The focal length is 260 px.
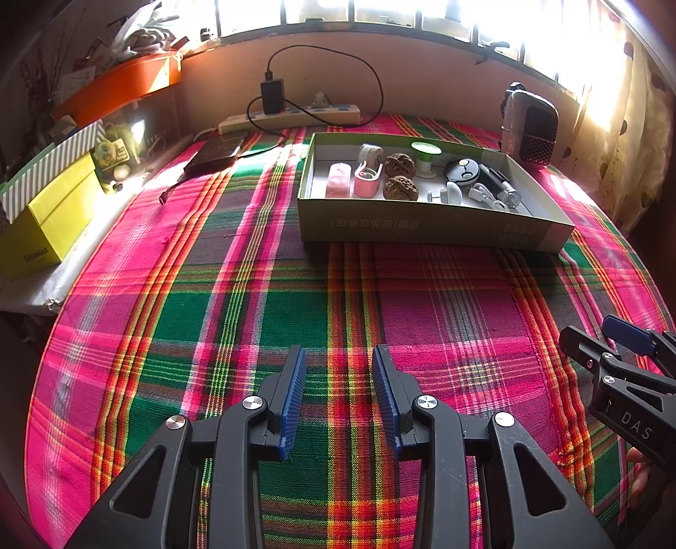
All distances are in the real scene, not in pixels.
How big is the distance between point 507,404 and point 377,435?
0.235 feet

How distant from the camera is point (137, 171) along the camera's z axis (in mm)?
331

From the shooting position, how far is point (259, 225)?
0.198m

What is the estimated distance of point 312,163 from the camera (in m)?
0.231

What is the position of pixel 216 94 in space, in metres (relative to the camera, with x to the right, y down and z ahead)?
(-0.261, -0.414, 0.401)

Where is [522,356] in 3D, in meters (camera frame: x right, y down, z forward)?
(0.110, 0.041, 0.123)

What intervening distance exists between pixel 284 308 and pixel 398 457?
103 mm

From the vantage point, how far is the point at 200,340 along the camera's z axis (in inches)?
5.24

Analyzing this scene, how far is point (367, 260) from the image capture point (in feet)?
0.560

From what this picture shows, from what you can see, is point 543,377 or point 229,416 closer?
point 229,416

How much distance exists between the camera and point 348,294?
0.153m

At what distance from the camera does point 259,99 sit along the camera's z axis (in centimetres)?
41.7

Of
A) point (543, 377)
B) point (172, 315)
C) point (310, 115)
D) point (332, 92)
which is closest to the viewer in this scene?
point (543, 377)

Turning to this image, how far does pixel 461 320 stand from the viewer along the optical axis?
141 mm

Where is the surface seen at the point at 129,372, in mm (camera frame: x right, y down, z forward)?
(-127, 52, 115)

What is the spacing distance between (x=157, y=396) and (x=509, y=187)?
1.101 ft

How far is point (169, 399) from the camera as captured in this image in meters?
0.108

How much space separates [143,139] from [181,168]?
0.165 m

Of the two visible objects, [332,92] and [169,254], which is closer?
[169,254]

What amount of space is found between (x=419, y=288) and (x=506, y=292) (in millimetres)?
66

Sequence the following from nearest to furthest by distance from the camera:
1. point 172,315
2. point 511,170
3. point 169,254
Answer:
1. point 172,315
2. point 169,254
3. point 511,170

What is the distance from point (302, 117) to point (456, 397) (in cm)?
44.8
